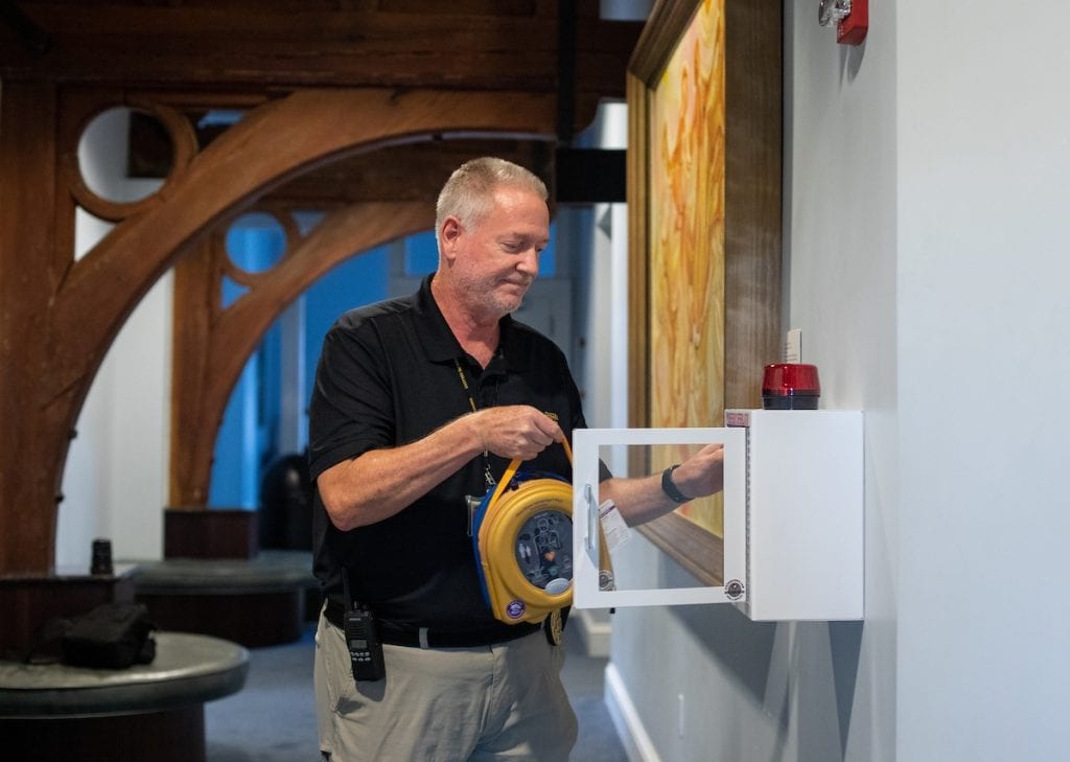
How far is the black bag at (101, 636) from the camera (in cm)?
399.8
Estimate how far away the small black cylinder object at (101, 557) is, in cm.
439.1
